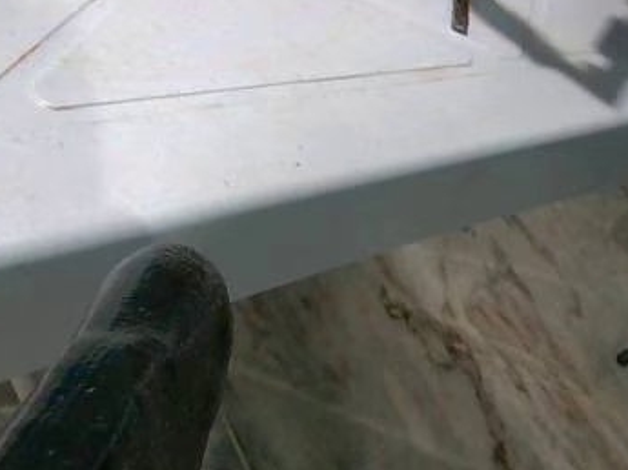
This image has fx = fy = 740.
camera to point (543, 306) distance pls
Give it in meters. Approx. 1.203 meters
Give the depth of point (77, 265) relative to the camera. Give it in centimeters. Approx. 14.6 centimeters
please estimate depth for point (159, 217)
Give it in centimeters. Approx. 15.3 centimeters
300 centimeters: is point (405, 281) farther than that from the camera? Nope
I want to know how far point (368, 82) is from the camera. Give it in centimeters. Approx. 21.1 centimeters
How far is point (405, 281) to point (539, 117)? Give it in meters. Approx. 0.903 meters
